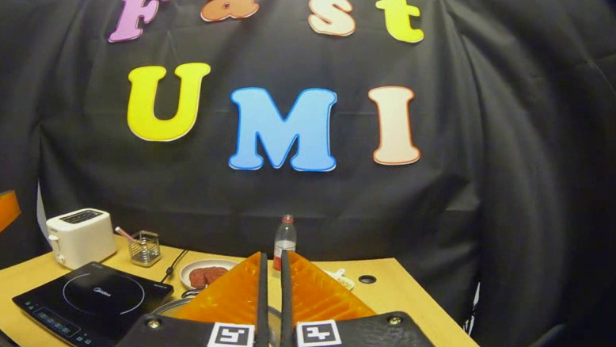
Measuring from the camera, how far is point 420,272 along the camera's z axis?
0.793 metres

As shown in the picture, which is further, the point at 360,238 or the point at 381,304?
the point at 360,238

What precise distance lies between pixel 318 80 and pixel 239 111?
29.3 cm

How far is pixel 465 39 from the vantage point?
0.740 m

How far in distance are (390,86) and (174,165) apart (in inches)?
32.05

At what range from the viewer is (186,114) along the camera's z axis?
773mm

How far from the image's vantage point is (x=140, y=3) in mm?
705

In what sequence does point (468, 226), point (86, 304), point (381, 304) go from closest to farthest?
point (86, 304) → point (381, 304) → point (468, 226)

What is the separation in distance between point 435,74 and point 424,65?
0.184ft

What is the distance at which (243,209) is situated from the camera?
0.802 meters

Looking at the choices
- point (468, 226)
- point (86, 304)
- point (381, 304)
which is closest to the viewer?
point (86, 304)

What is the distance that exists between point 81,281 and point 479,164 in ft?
3.937

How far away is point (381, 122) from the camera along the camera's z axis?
813 mm

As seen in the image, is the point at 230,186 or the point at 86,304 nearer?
the point at 86,304

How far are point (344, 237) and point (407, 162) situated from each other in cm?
34.7

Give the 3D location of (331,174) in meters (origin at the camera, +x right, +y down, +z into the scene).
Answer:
(0.075, 0.005, 0.812)

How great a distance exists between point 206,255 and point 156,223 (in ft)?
0.745

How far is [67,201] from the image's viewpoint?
0.693 m

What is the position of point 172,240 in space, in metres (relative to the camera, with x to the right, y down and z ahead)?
(-0.469, 0.285, 0.785)

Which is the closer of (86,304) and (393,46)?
(86,304)

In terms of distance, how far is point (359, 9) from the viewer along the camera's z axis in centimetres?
80.9

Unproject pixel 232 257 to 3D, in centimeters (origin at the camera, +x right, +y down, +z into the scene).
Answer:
(-24.4, 33.1, 79.3)

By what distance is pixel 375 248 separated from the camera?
0.816 metres
